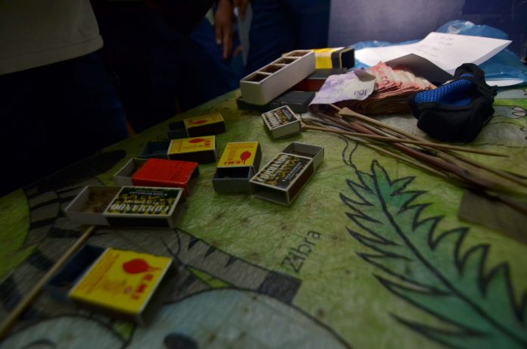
Which of the yellow box with red print at [116, 282] and the stack of money at [389, 91] is at the greater distance from the camera?
the stack of money

Is the white paper sheet at [438, 50] or is the thin wooden stick at [402, 141] the farther one from the camera?
the white paper sheet

The length of the yellow box with red print at [116, 282] is what?
3.3 inches

